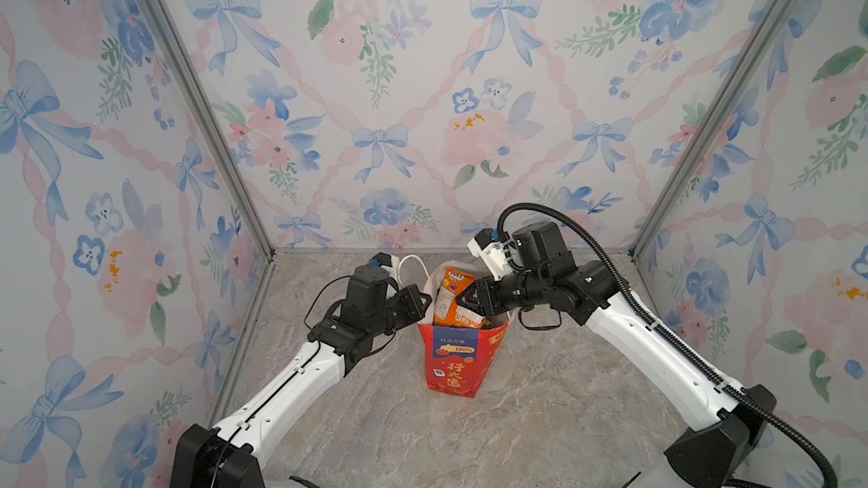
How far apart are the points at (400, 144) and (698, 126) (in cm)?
73.9
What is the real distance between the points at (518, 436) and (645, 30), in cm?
90.4
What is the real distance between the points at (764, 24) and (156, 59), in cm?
121.2
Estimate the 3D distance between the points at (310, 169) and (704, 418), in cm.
100.0
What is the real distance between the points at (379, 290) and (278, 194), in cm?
66.4
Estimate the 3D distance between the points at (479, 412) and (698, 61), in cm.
91.9
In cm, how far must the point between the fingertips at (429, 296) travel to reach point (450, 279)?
5.6
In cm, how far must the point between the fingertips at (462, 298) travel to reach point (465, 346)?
9.9
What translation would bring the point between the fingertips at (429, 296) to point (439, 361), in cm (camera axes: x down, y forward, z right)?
13.4, 0.4, 2.2
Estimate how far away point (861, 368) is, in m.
0.608
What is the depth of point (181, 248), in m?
0.850
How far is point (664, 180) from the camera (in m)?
1.068
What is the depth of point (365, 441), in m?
0.860
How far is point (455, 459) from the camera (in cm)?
83.6
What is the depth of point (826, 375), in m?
0.662
